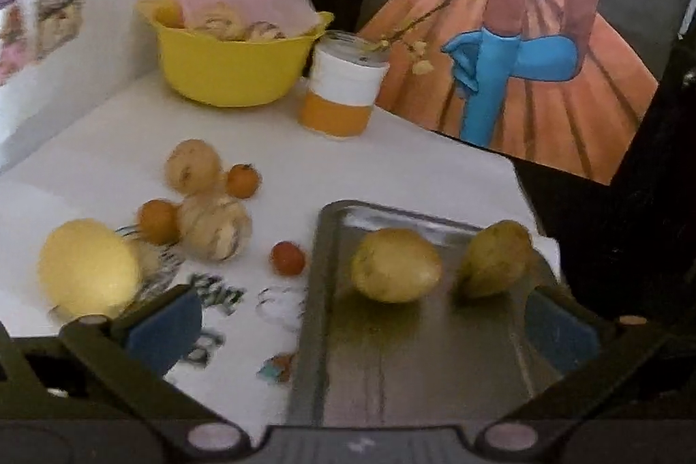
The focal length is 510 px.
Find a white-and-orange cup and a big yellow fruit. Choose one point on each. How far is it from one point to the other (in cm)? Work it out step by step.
White-and-orange cup: pixel (342, 93), depth ≈ 53.5 cm
Big yellow fruit: pixel (90, 270), depth ≈ 22.7 cm
Difference in the image plane ≈ 17.6 cm
Depth difference = 53.5 - 22.7 = 30.8 cm
Straight-line distance = √(difference in the image plane² + depth difference²) = √(17.6² + 30.8²) = 35.5 cm
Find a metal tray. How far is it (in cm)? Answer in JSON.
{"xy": [400, 383], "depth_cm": 28.0}
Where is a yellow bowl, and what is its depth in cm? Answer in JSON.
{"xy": [230, 69], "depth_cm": 49.0}
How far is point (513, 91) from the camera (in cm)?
89.3
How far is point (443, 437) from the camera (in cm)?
5.9
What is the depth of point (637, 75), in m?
0.861
